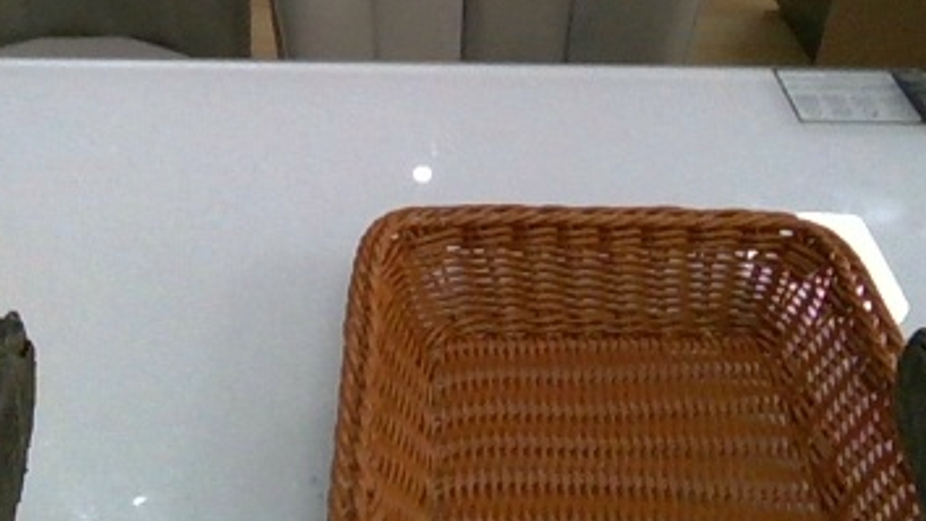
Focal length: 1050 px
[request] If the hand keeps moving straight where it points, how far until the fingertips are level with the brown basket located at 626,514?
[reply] 24 cm
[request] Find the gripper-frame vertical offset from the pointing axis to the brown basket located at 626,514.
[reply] down by 31 cm
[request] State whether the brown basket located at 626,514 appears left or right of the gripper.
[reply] right
